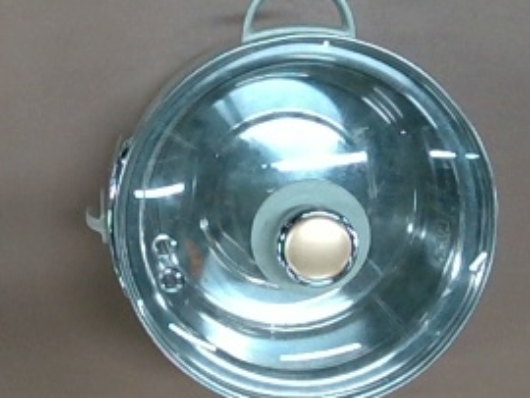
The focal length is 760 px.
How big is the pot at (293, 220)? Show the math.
Real span ≈ 24.2 cm
Opposite edges: (170, 359), (436, 84)
Span in the image = √((436 − 170)² + (359 − 84)²) = 383 px
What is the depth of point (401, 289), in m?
0.531
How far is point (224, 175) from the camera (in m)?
0.571
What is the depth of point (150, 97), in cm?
59.9
